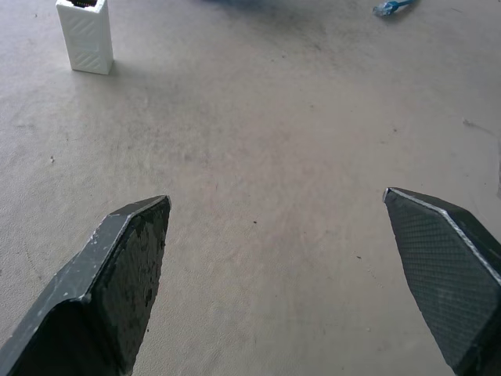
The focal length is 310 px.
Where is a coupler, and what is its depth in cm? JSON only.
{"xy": [87, 35], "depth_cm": 15.6}
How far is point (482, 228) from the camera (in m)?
0.067
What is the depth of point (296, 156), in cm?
17.4
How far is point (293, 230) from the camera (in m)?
0.147
